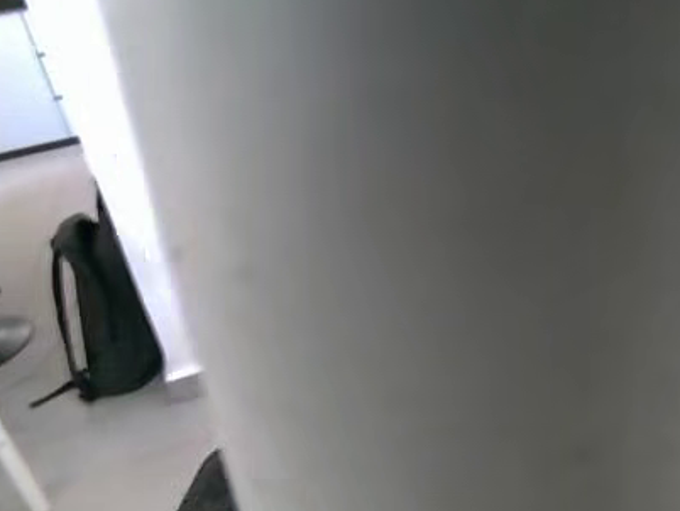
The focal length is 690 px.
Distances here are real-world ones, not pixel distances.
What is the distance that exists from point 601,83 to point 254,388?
0.112ft

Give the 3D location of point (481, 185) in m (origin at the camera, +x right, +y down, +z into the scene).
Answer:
(0.009, -0.004, 0.042)

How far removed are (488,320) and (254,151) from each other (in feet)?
0.063

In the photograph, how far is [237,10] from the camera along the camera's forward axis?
0.141 feet

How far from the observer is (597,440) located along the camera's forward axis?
0.152 ft

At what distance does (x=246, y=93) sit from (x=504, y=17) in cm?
1.7

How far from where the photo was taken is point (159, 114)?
4.9 centimetres

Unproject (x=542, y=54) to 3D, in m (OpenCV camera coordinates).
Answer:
(0.012, -0.012, 0.039)

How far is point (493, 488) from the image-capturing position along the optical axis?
0.049 m

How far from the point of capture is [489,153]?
41mm

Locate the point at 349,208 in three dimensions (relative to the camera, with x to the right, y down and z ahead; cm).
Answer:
(0.1, -0.3, 4.5)

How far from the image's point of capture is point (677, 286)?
0.138 feet

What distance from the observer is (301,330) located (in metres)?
0.050

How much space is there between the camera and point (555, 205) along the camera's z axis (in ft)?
0.135

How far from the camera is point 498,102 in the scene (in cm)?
4.0

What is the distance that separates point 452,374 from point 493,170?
0.048 feet

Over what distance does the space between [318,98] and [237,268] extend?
1.5 centimetres
